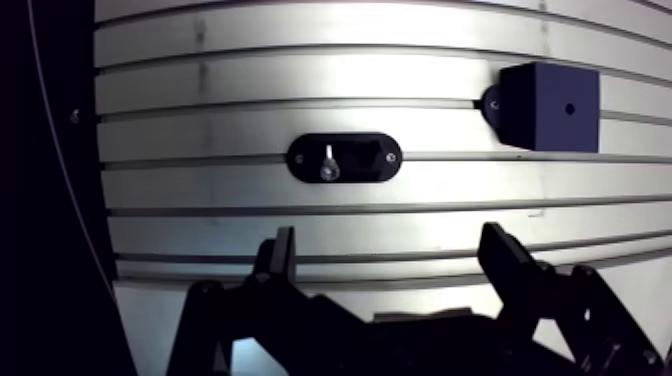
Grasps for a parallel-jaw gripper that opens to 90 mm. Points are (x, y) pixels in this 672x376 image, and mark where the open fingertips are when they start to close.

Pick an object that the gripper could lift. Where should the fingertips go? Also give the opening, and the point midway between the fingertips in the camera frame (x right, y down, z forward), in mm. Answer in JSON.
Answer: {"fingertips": [[540, 156], [542, 59]], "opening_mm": 90, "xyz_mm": [200, -76, 300]}

